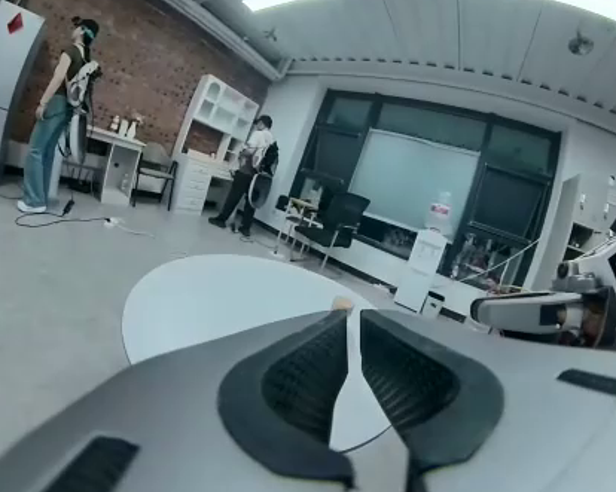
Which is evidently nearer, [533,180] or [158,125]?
[533,180]

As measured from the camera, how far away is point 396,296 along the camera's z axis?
2266 mm

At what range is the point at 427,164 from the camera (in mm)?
2506

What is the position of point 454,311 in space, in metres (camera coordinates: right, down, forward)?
(1.627, 0.818, 2.230)

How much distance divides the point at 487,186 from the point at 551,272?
49.45 inches

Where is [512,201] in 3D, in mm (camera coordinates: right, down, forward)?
(2419, -441, 1957)

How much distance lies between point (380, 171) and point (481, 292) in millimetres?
2022

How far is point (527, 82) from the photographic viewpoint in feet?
4.351

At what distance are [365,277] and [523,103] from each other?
2.879 metres

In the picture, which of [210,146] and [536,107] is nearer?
[536,107]

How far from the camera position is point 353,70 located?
8.288 feet

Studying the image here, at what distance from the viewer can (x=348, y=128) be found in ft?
9.968

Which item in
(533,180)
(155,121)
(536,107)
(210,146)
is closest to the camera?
(536,107)

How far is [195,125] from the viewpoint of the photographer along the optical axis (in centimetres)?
286.6

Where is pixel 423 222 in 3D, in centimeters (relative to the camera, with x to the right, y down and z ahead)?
(146.7, -27.2, 260.8)

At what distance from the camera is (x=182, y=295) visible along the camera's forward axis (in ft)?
1.265

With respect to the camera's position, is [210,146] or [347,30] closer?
[347,30]

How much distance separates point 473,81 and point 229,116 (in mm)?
3442

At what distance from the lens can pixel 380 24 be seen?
1610mm

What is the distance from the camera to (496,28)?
95.5 cm

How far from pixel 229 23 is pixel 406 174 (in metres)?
3.561

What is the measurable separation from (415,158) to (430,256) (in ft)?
4.662

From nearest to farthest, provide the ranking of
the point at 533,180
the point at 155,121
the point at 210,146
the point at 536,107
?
1. the point at 536,107
2. the point at 533,180
3. the point at 155,121
4. the point at 210,146
